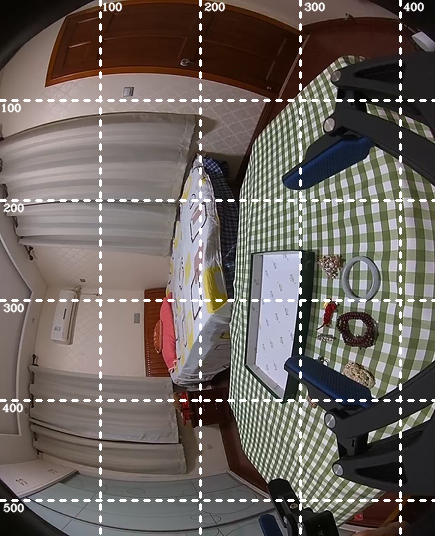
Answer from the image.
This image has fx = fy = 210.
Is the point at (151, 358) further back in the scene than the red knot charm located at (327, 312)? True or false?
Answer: True
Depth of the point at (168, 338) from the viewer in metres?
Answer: 2.23 m
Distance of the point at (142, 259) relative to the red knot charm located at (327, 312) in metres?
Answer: 2.64 m
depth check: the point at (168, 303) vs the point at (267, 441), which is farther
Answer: The point at (168, 303)
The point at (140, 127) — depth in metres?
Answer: 1.18 m
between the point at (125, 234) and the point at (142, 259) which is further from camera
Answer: The point at (142, 259)
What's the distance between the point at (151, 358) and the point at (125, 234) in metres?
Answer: 1.62 m
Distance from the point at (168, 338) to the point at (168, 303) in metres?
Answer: 0.47 m
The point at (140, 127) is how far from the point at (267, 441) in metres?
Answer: 1.97 m
